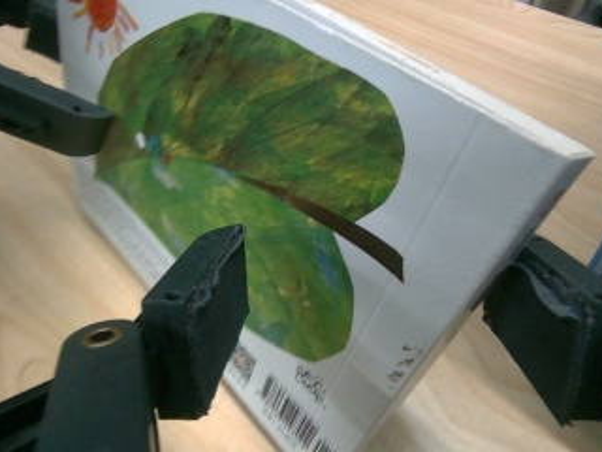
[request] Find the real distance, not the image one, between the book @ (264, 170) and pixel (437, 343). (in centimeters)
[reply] ~5.4 centimeters
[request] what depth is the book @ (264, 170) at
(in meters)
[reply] ~0.097 meters
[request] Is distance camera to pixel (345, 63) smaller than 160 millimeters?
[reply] Yes
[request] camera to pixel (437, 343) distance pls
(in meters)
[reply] ~0.080 meters
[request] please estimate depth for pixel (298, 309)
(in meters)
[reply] ~0.103 meters
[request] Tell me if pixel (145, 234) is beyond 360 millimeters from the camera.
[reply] No
